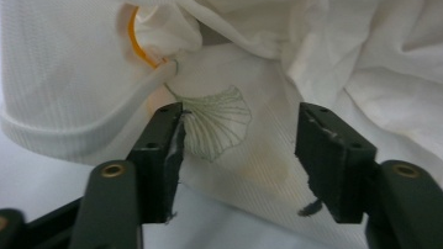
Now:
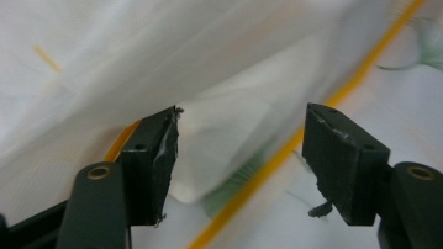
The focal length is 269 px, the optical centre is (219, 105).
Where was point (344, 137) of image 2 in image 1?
on the gripper
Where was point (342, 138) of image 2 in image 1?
on the gripper
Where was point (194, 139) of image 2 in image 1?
hidden
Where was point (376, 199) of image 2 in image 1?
on the gripper
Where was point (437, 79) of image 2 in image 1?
out of view
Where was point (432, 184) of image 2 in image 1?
on the gripper
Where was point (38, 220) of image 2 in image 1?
on the gripper
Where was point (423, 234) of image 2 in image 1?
on the gripper
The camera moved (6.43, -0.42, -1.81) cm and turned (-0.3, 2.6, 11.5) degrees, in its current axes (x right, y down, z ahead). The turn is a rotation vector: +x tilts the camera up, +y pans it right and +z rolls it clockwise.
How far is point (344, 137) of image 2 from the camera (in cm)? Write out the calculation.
In image 1: it moves with the camera, so can't triangulate
Depth ~ 7.3 cm
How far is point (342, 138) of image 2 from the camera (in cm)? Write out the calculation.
In image 1: it moves with the camera, so can't triangulate
Depth ~ 7.3 cm
